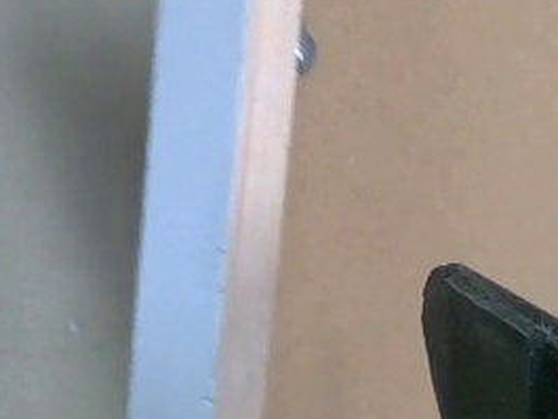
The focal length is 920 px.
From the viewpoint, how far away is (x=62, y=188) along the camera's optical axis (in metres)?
0.363

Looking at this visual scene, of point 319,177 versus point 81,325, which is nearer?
point 319,177

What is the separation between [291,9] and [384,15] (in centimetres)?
4.6

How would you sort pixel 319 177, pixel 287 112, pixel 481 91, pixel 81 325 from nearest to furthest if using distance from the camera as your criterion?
pixel 287 112 → pixel 319 177 → pixel 481 91 → pixel 81 325

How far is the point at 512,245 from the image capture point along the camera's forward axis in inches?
9.88

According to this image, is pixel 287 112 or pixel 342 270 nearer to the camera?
pixel 287 112

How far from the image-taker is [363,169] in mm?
189

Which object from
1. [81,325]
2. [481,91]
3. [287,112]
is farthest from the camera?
[81,325]

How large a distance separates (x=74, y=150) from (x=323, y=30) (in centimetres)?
21.2

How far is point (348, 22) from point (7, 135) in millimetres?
213

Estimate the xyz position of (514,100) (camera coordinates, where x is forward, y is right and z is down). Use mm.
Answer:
(243, 60, -28)

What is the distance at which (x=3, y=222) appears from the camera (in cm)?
35.6

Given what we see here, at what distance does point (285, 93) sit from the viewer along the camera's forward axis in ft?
0.489

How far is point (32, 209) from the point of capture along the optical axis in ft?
1.179

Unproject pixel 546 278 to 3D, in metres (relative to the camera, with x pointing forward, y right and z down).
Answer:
(0.272, 0.076, 0.020)

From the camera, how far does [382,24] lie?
18.9cm

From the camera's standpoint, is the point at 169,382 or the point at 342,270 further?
the point at 342,270

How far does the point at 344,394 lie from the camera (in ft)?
0.634

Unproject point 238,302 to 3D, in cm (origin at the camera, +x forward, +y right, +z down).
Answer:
(14.6, -0.7, 1.5)

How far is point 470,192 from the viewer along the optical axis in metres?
0.229

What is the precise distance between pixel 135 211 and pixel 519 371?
27.7 cm

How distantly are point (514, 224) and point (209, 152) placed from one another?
0.426 feet

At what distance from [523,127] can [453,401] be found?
128 mm
